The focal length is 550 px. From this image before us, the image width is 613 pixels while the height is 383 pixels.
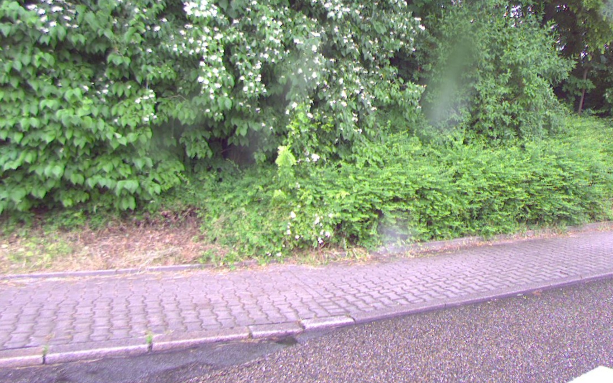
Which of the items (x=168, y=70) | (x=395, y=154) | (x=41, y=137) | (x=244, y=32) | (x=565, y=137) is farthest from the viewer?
(x=565, y=137)

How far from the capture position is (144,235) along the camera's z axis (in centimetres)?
680

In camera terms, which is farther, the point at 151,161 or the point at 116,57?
the point at 151,161

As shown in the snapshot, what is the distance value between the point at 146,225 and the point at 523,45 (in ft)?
21.2

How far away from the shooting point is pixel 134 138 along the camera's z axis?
20.8 feet

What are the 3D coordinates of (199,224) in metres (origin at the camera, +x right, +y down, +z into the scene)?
(-1.33, 0.39, 7.09)

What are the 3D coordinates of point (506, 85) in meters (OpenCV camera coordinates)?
(3.33, -1.70, 8.93)

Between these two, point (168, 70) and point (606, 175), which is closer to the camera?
point (168, 70)

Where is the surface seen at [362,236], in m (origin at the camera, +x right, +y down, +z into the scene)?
(0.75, 0.57, 7.33)

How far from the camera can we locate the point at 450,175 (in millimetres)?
7574

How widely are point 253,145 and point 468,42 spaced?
3802 mm

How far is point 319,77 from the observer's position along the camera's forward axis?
23.7 feet

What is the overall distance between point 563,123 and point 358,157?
17.6 feet

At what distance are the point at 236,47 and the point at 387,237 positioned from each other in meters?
3.06

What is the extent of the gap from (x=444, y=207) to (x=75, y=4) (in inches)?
204

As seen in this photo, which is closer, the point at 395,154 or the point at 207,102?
the point at 207,102

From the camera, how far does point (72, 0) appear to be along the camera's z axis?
20.2ft

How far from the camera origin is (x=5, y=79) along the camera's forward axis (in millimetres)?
5888

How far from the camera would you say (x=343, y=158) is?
306 inches

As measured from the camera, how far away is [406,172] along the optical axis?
24.5ft

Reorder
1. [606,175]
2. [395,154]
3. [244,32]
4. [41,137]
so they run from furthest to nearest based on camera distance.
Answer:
[606,175] → [395,154] → [244,32] → [41,137]

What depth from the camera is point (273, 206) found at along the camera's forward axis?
7.03 metres

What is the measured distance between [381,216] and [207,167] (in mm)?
2682
